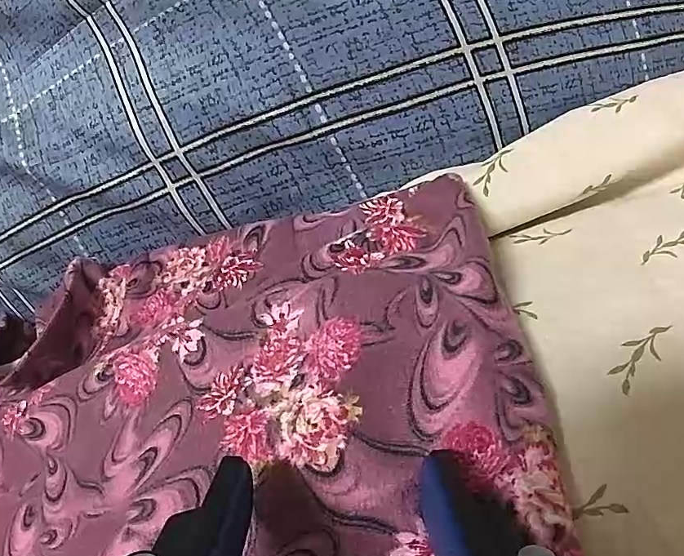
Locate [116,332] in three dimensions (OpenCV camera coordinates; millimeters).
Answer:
(-105, 24, 217)

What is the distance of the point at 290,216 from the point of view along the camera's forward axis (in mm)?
238

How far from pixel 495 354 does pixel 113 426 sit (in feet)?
0.451

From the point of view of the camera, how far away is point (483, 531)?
0.269ft

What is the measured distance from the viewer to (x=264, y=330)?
0.173 m

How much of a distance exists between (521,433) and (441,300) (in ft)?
0.173

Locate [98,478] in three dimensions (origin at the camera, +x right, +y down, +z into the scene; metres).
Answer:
(-0.087, 0.070, 0.155)

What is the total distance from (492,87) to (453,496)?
183 millimetres

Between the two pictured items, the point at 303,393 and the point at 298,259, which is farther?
the point at 298,259

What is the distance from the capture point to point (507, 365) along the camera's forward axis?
0.128 metres

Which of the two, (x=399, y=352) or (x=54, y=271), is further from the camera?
(x=54, y=271)

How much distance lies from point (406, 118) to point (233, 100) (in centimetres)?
7.8

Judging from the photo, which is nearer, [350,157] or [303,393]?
[303,393]

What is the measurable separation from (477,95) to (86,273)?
208 mm

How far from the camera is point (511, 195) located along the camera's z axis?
18.0 centimetres

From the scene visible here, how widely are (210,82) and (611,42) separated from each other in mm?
188

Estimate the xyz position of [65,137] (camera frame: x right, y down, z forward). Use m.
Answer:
(-0.131, -0.070, 0.209)

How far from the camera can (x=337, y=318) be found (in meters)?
0.163

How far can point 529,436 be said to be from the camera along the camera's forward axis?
0.111m

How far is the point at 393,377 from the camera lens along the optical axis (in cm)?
13.8

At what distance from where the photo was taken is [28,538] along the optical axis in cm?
14.6
